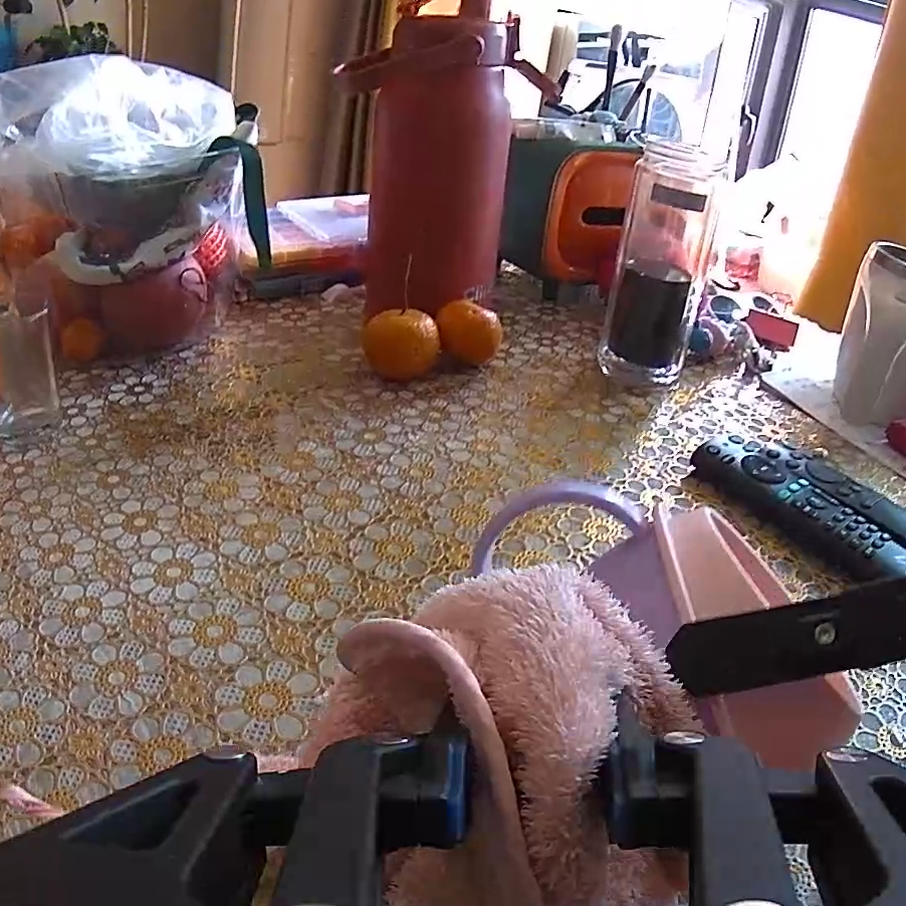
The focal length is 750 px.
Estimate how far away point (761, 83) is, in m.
2.36
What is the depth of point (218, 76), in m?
1.38
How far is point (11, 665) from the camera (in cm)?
26.0
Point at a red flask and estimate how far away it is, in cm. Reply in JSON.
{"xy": [439, 165], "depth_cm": 47.3}
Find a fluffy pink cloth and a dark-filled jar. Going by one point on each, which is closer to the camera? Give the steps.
Fluffy pink cloth: at (534, 647), depth ~ 12.9 cm
Dark-filled jar: at (660, 265), depth ~ 49.3 cm
Comparison: 12.9 < 49.3
Closer to the camera: fluffy pink cloth
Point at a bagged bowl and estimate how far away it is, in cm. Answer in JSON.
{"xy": [118, 185], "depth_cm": 39.2}
